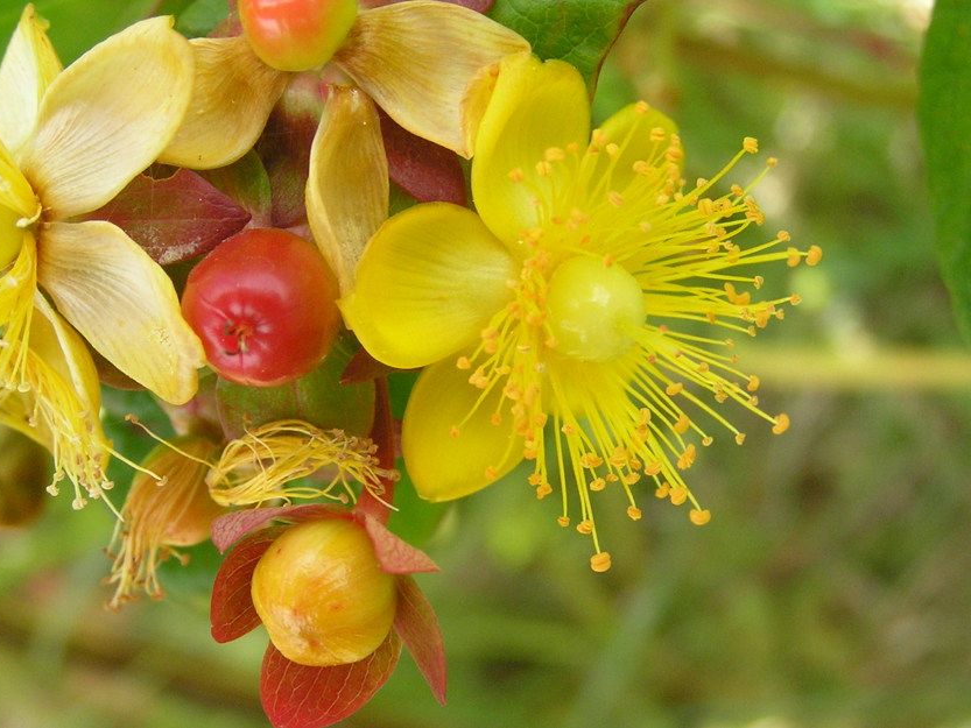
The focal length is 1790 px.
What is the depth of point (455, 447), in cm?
10.8
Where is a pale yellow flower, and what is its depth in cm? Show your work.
Pixel: (42, 234)
Edges: (35, 13), (77, 506)
Span in pixels = sqrt((77 - 35)^2 + (506 - 13)^2) = 495 px
Real span ≈ 2.9 cm
Depth = focal length * real span / span in pixels = 1790 * 2.9 / 495 = 10.5 cm
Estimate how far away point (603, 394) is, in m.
0.11
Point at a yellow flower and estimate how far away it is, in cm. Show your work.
Pixel: (567, 303)
Edges: (540, 496), (625, 108)
Span in pixels = sqrt((625 - 540)^2 + (496 - 108)^2) = 397 px
Real span ≈ 2.4 cm
Depth = focal length * real span / span in pixels = 1790 * 2.4 / 397 = 10.8 cm
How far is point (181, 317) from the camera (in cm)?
9.9
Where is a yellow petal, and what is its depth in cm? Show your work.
Pixel: (346, 181)
Edges: (342, 292), (349, 89)
Span in pixels = sqrt((349 - 342)^2 + (292 - 89)^2) = 203 px
Real span ≈ 1.2 cm
Depth = focal length * real span / span in pixels = 1790 * 1.2 / 203 = 10.6 cm
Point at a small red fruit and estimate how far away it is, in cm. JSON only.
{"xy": [262, 306], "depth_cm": 9.8}
